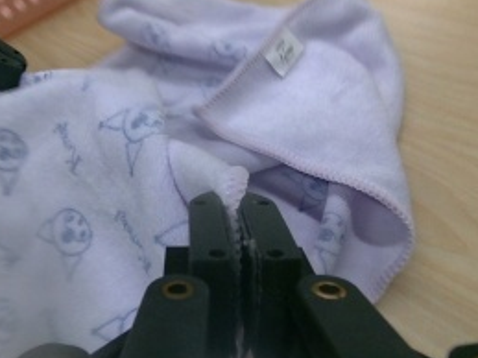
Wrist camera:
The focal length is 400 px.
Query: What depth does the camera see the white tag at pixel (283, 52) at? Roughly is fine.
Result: 23 cm
